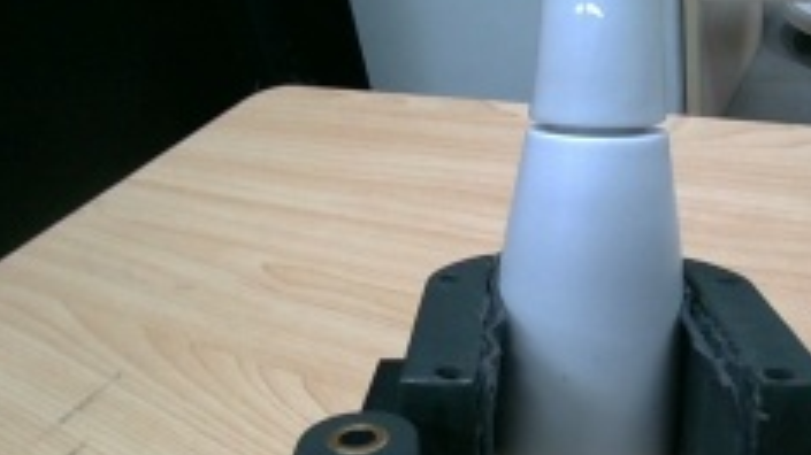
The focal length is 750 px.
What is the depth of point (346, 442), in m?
0.070
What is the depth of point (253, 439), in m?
0.270
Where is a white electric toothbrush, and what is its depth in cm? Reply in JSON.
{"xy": [584, 287], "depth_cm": 8.7}
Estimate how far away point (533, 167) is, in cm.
9.0
